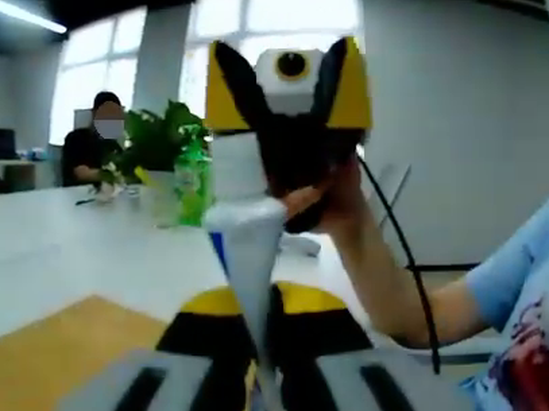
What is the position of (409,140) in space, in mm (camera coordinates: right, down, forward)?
(1139, -505, 2130)

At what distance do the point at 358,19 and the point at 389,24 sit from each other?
0.959 feet

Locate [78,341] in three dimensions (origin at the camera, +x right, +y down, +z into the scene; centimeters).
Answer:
(-16.8, 13.0, 18.4)

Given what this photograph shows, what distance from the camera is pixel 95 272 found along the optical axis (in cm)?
37.1

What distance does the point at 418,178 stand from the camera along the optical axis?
2.164 meters

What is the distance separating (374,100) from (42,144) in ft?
14.670

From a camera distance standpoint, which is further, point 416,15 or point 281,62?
point 416,15

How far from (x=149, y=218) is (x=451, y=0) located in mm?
3003

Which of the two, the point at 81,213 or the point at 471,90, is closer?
the point at 81,213

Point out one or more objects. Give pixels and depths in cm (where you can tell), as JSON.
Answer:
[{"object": "small board", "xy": [61, 357], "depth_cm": 15.6}, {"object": "green bottle", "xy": [192, 182], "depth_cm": 68.9}, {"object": "toothpaste tube", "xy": [247, 249]}, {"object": "leafy plant", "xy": [155, 138], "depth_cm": 81.6}]

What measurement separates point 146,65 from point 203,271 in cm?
292.0

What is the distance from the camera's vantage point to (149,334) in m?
0.226

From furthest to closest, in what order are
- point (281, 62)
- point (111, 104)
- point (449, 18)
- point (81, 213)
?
point (449, 18)
point (111, 104)
point (81, 213)
point (281, 62)

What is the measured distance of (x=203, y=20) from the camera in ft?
7.784

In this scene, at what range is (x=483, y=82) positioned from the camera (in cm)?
184.7

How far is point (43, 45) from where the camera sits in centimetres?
289.9

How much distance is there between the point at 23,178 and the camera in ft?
6.915

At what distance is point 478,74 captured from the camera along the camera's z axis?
6.064ft
